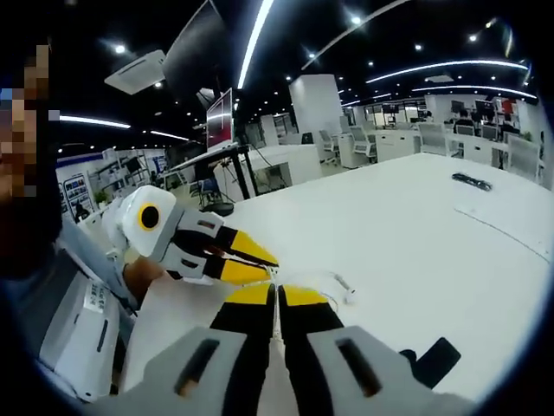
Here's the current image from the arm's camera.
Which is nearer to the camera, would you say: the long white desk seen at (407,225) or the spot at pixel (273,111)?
The long white desk seen at (407,225)
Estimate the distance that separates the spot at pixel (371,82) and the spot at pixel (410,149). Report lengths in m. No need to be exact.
Approximately 4.2 m
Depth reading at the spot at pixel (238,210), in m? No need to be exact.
Approximately 0.5 m
